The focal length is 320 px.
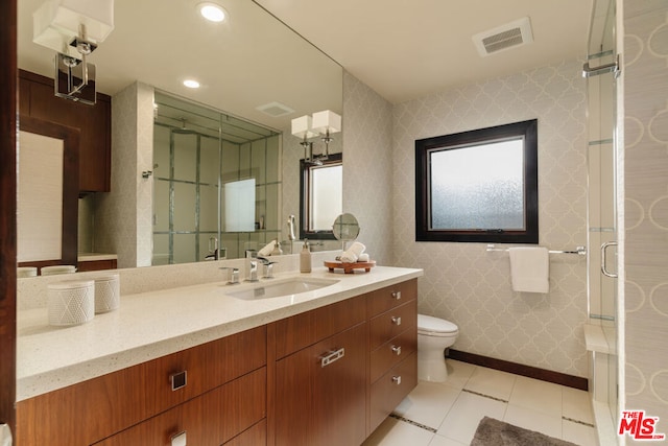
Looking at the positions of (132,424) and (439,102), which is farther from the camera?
(439,102)

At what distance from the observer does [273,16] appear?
6.16 feet

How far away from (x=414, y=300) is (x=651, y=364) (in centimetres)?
130

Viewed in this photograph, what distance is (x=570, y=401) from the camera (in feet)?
6.89

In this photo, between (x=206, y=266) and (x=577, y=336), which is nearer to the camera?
(x=206, y=266)

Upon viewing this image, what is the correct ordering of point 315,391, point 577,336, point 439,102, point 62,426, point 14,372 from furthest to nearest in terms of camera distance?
point 439,102 > point 577,336 > point 315,391 > point 62,426 > point 14,372

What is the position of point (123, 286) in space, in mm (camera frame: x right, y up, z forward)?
(-824, -249, 1236)

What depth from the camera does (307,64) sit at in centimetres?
216

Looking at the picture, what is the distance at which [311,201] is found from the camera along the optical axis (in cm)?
224

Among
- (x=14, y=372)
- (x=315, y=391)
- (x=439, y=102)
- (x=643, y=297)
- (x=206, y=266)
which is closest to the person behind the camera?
(x=14, y=372)

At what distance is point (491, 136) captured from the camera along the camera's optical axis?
2619 mm

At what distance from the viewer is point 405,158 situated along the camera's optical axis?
3.06 meters

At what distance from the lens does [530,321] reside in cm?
244

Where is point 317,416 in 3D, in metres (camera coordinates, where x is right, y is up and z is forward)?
(-0.06, -0.77, 1.25)

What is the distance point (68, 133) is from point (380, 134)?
2339 mm

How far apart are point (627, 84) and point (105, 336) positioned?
61.5 inches

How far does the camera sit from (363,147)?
269 centimetres

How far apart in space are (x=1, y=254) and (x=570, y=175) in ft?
9.45

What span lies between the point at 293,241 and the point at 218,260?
577 mm

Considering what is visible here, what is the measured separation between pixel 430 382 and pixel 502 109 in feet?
7.35

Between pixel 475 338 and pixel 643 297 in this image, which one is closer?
pixel 643 297

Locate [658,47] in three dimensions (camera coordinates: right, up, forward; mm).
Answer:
(891, 482, 868)

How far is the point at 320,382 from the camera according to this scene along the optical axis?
1.27 m
